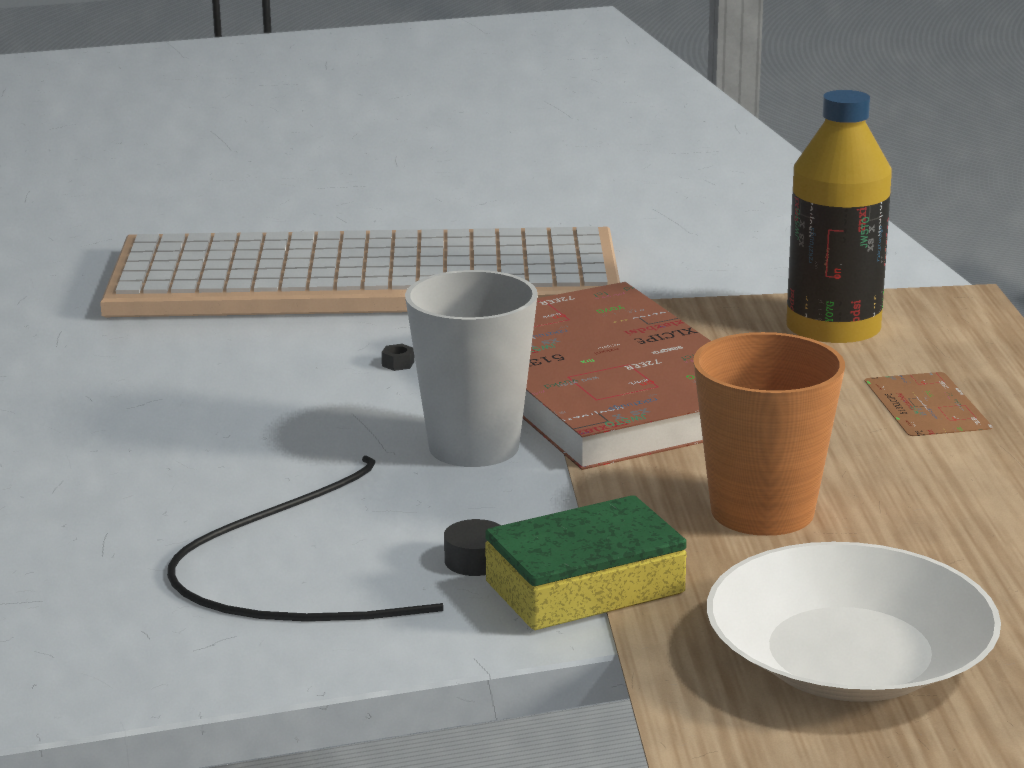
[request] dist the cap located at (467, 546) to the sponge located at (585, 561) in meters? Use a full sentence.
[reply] The distance of the cap located at (467, 546) from the sponge located at (585, 561) is about 0.08 metres.
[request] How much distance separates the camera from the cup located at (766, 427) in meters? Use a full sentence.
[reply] The camera's distance to the cup located at (766, 427) comes out to 1.15 metres.
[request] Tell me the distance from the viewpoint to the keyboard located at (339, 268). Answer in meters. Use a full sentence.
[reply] Looking through the camera, the keyboard located at (339, 268) is about 1.52 metres away.
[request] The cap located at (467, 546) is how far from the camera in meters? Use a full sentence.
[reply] Seen from the camera, the cap located at (467, 546) lies at a depth of 1.15 metres.
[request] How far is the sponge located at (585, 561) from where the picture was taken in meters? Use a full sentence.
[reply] The depth of the sponge located at (585, 561) is 1.10 metres.
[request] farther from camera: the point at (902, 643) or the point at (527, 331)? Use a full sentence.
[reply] For the point at (902, 643) versus the point at (527, 331), the deeper object is the point at (527, 331).
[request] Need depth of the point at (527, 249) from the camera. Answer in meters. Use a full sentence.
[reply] Looking through the camera, the point at (527, 249) is about 1.55 metres away.
